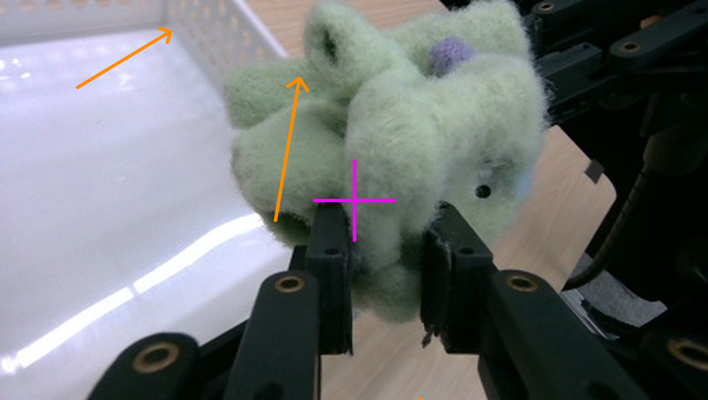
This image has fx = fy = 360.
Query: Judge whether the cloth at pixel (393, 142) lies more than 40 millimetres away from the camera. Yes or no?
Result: yes
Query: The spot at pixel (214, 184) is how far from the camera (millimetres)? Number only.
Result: 252
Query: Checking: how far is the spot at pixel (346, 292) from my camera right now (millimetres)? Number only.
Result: 74
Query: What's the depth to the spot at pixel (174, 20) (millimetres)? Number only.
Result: 290
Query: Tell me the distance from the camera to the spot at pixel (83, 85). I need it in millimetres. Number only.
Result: 246
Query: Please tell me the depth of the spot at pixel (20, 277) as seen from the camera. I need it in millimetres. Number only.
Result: 183
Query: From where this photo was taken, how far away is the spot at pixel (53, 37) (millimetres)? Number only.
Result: 252
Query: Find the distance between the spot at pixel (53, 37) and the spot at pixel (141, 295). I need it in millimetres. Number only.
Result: 197
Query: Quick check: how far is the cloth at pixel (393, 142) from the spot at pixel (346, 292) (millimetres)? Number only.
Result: 32
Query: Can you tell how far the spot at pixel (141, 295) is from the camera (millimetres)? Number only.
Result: 202
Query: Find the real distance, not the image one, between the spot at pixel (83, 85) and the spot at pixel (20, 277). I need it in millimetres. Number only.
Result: 134
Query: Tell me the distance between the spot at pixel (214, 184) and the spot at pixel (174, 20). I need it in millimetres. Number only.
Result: 147
